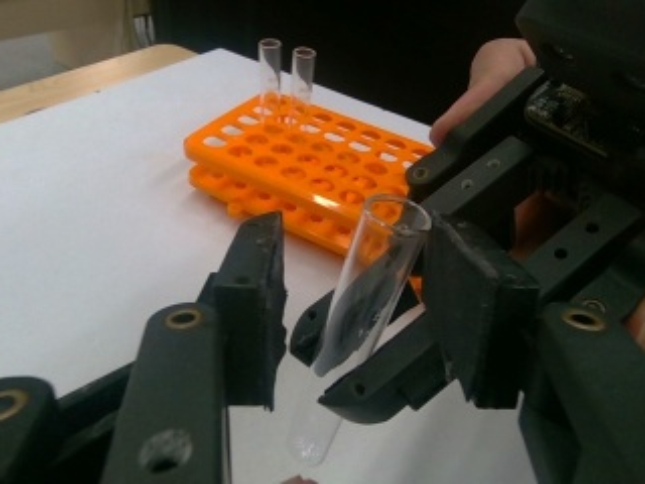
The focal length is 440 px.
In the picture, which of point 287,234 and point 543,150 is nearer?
point 543,150

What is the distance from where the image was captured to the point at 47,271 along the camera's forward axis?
0.888 ft

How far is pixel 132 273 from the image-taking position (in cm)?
27.9

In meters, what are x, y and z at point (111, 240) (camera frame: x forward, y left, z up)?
(0.297, 0.145, 0.001)

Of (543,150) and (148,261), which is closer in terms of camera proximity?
(543,150)

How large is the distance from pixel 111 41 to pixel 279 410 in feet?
5.94

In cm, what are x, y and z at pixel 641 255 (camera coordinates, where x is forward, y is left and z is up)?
(9.8, -7.1, -0.3)

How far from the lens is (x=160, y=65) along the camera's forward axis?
0.56 m

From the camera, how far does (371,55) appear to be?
3.570ft

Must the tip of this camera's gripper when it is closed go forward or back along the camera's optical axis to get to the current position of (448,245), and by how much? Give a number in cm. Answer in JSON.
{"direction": "back", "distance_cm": 2.4}

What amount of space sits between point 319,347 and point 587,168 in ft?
0.29

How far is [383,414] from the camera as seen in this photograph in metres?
0.12

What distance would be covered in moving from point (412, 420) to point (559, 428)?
0.18 metres

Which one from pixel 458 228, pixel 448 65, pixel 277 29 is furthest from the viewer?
pixel 277 29

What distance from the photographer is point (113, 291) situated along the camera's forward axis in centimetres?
26.6

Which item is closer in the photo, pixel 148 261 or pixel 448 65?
pixel 148 261

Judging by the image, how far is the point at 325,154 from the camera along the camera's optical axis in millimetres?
327

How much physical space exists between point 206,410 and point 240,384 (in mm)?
26

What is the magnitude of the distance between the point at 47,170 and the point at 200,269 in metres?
0.17

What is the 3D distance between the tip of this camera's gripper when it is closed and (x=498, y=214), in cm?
5.4

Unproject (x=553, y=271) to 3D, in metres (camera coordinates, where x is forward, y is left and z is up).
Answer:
(0.106, -0.055, -0.007)

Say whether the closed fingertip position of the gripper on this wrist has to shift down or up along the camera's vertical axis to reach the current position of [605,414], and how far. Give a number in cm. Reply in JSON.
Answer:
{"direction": "down", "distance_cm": 1.8}

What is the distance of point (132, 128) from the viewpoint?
0.41 metres

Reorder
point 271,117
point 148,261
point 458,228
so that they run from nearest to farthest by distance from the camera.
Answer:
point 458,228
point 148,261
point 271,117

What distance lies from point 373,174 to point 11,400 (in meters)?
0.28

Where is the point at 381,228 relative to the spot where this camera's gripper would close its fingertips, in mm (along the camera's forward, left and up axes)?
(-15, -6, 5)

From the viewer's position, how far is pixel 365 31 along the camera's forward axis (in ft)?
3.50
